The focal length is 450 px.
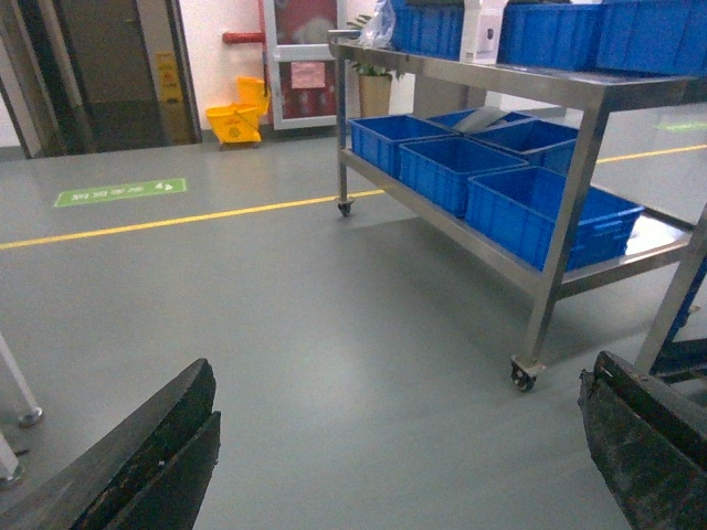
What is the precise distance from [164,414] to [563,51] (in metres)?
1.56

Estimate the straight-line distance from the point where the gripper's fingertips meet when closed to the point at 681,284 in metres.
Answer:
1.07

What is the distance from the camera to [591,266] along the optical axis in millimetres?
1280

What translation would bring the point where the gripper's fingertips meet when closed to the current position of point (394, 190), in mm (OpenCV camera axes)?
(123, -380, 1804)

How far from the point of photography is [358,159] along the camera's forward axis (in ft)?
7.22

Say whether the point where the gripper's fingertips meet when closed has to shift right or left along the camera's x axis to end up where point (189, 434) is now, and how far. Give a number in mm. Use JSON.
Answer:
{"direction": "left", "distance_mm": 43}

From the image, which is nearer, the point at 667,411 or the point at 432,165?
the point at 667,411

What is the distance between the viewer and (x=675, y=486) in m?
0.08

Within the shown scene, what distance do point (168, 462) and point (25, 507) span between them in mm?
21

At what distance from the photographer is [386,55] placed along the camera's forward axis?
5.806 feet

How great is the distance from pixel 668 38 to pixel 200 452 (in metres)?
1.43

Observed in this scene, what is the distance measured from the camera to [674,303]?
96.1 centimetres

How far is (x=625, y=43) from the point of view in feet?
3.96

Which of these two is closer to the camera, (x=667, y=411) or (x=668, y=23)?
(x=667, y=411)

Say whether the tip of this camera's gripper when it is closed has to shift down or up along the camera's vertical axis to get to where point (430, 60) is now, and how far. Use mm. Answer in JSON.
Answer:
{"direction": "up", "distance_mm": 749}

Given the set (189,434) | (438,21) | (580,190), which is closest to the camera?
(189,434)

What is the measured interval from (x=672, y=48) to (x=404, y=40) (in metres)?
1.06

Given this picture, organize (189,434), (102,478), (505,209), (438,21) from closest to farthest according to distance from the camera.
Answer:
(102,478), (189,434), (505,209), (438,21)

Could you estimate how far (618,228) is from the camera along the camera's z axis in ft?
4.12

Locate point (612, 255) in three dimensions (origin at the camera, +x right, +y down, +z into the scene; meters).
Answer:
(0.738, -0.055, 1.321)

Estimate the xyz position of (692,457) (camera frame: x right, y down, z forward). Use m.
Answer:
(0.054, 0.030, 0.073)

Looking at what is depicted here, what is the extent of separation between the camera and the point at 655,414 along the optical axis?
79mm

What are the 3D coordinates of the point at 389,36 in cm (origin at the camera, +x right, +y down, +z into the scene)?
(10.8, -101.1, 189.1)

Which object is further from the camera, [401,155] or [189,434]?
[401,155]

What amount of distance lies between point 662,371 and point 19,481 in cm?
163.0

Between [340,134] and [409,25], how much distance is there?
659 mm

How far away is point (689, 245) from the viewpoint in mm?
911
